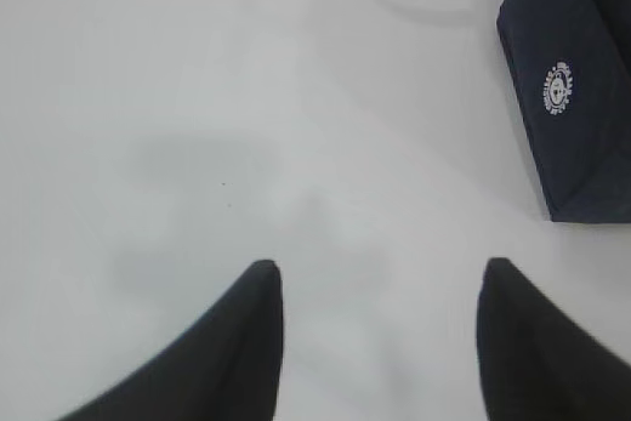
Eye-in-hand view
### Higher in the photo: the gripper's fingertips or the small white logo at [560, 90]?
In the photo, the small white logo at [560, 90] appears higher than the gripper's fingertips.

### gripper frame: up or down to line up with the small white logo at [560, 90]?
It's down.

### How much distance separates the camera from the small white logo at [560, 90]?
I'd estimate 40.3 centimetres.

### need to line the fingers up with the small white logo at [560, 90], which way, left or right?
Right, I think.

